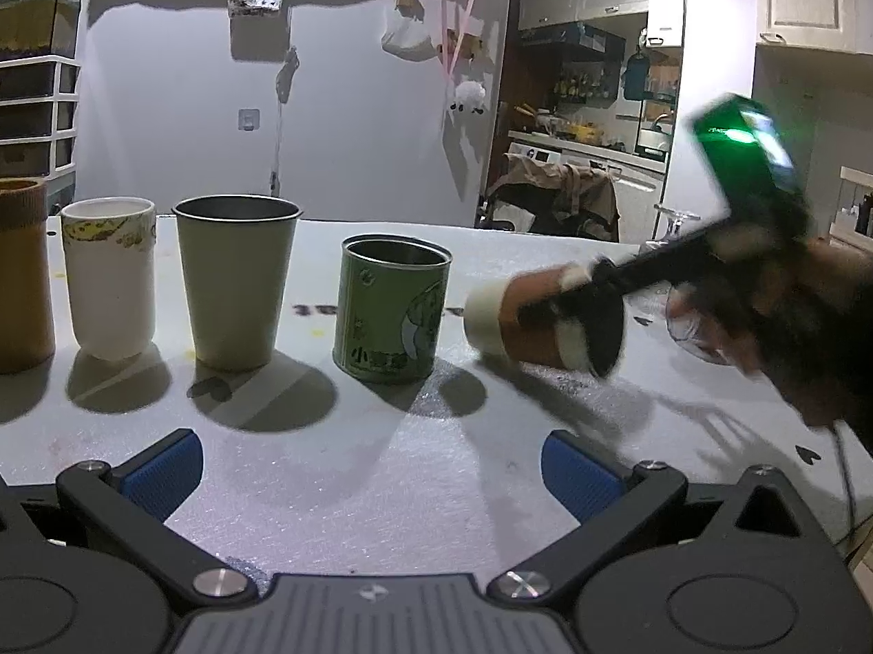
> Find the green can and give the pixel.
(391, 308)
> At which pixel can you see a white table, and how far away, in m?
(374, 432), 0.283 metres
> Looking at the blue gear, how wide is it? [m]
Not in this picture
